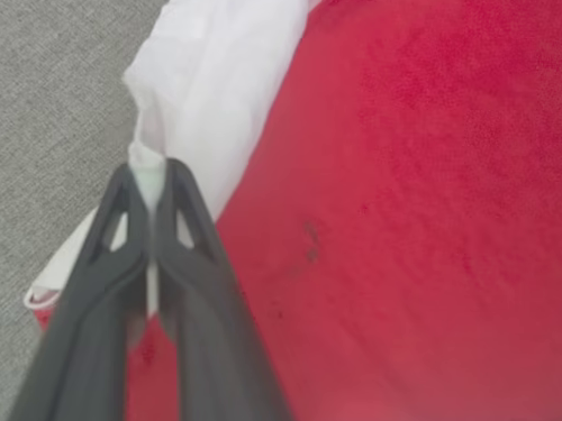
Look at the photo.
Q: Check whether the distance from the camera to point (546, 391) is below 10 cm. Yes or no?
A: No
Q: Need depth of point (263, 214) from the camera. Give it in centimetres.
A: 21.6 cm
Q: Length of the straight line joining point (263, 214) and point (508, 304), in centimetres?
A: 9.3 cm
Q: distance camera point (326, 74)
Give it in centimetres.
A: 23.3 cm
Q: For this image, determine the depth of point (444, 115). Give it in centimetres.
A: 23.5 cm
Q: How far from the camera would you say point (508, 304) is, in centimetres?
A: 22.2 cm
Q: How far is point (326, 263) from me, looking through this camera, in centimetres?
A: 21.5 cm
